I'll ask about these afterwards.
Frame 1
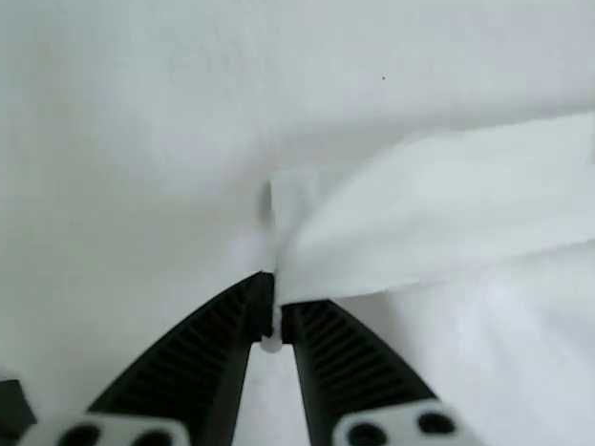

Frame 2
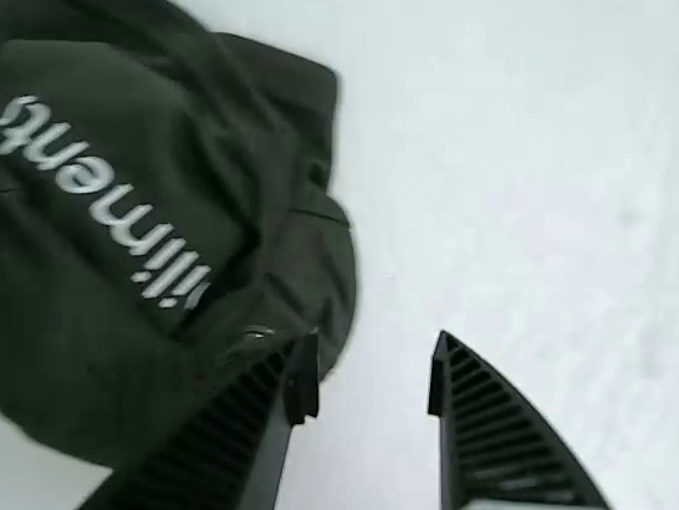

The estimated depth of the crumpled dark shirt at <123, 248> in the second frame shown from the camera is 16.9 cm.
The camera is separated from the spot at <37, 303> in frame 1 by 19.8 cm.
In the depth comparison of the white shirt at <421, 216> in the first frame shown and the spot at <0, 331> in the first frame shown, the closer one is the white shirt at <421, 216> in the first frame shown.
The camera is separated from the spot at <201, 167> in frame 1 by 17.9 cm.
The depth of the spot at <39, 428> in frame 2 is 16.8 cm.
